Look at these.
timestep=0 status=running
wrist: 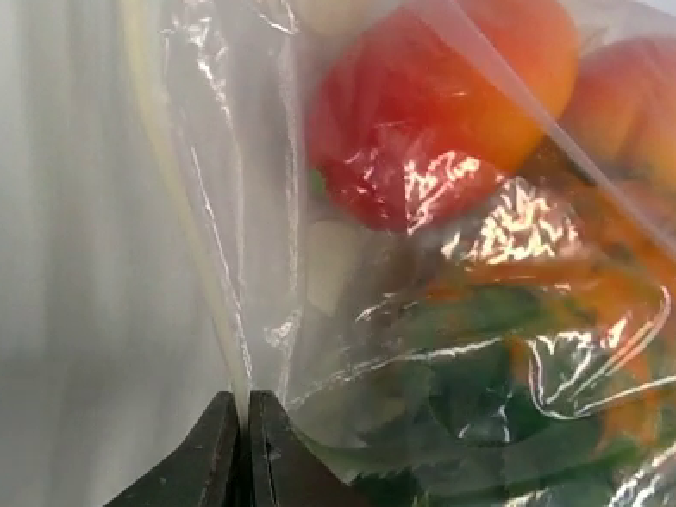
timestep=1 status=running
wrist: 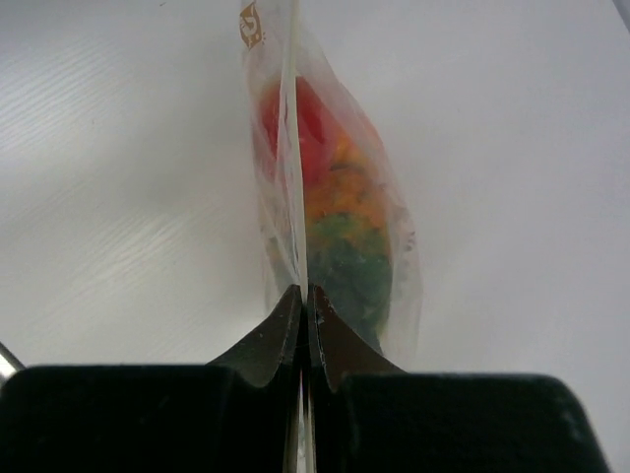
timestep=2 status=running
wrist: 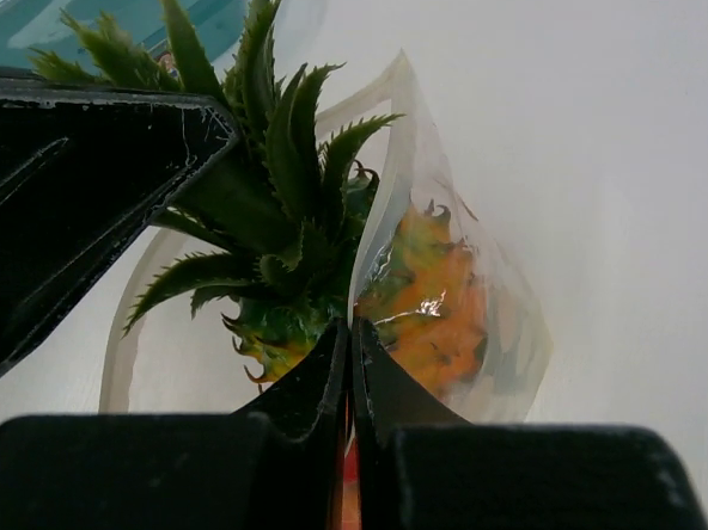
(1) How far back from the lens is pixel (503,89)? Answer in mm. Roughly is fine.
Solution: 417 mm.
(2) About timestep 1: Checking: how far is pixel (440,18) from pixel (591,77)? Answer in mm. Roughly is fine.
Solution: 195 mm.
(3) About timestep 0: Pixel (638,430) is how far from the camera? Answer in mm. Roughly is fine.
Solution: 161 mm.
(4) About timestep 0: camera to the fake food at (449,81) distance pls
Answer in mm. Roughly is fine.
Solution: 178 mm.
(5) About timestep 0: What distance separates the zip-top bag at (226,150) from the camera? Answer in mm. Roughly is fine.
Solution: 174 mm.
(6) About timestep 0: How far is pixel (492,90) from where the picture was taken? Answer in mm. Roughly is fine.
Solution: 182 mm.
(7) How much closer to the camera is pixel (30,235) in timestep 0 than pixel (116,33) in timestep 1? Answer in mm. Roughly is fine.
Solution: 188 mm.
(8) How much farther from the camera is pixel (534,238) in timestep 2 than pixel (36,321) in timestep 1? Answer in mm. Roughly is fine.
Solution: 70 mm.
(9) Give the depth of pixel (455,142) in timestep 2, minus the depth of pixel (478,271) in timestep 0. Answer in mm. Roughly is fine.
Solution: 237 mm.
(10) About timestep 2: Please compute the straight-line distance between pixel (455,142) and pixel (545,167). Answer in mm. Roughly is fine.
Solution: 80 mm.
